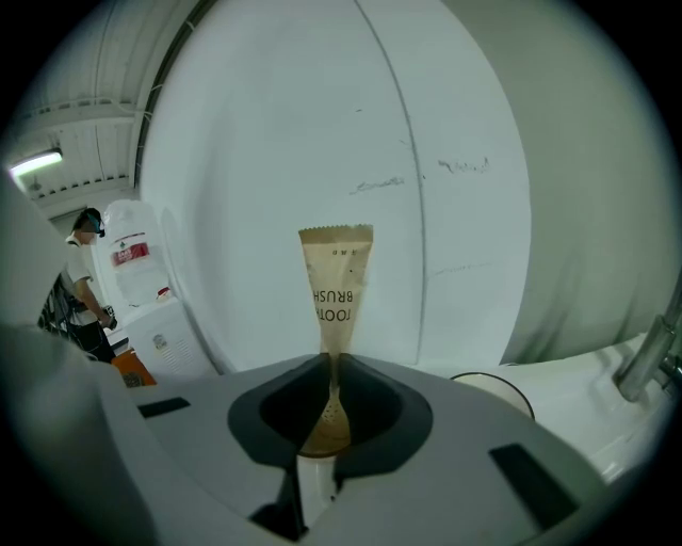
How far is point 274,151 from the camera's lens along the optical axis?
0.158m

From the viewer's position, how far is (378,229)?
0.137 meters

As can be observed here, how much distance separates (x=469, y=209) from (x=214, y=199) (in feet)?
1.223

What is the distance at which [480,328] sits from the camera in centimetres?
11.7

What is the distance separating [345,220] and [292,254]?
0.263ft

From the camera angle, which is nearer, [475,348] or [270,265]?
[475,348]

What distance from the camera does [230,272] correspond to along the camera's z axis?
0.912 feet

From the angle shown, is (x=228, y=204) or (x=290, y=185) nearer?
(x=290, y=185)

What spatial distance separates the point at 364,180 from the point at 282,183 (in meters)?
0.098

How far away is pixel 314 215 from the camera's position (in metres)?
0.161

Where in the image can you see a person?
[85, 287]

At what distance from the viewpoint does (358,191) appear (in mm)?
134

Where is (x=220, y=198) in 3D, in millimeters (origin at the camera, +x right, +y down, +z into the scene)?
(-209, -135, 233)

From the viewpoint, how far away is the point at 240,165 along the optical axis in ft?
0.619

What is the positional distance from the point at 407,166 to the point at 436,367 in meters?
0.201

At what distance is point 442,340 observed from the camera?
5.42 inches

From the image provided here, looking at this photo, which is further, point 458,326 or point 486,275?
point 458,326

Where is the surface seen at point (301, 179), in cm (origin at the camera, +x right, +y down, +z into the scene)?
(-3.9, -10.2, 15.5)

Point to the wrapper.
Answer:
(337, 283)
